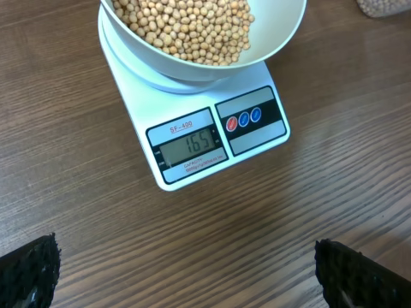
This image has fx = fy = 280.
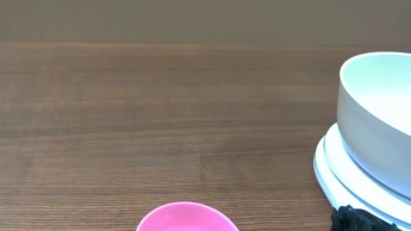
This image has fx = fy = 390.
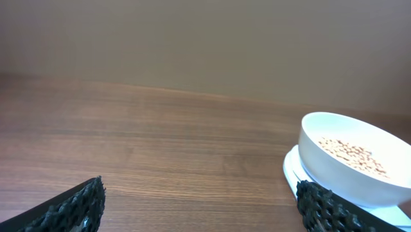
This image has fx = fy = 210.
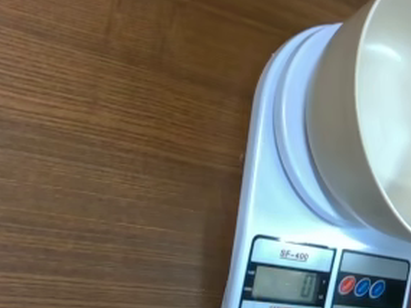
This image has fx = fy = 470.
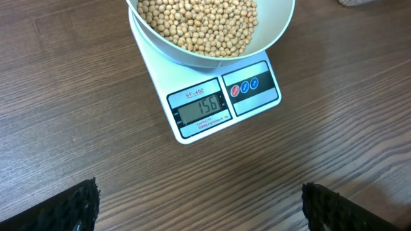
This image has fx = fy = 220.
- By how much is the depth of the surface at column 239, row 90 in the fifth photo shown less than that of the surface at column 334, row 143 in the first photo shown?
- 5.1 cm
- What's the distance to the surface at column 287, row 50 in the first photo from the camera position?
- 33.2 cm
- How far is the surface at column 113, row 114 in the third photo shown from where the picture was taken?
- 44.3 cm
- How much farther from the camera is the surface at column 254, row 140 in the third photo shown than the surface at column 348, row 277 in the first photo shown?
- 36.0 cm
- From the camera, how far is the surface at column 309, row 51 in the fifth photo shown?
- 33.5 cm
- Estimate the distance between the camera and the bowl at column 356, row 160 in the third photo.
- 34.0 cm
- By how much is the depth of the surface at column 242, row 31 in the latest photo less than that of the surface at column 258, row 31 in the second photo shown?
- 38.1 cm
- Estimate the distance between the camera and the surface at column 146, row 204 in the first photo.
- 26.2 cm
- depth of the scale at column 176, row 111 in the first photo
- 26.0 cm
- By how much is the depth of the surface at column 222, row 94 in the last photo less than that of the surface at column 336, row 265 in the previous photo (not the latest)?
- 4.6 cm
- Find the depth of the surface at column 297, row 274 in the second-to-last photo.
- 30.3 cm
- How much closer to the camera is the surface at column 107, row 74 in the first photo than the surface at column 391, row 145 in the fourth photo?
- 5.9 cm
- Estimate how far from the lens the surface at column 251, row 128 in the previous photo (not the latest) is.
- 30.8 cm
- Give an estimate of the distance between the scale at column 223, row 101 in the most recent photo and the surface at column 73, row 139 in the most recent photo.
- 17.6 cm
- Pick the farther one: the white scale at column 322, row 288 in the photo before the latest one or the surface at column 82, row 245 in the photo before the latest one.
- The white scale at column 322, row 288 in the photo before the latest one
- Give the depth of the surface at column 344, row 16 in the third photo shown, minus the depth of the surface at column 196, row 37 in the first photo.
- 29.1 cm
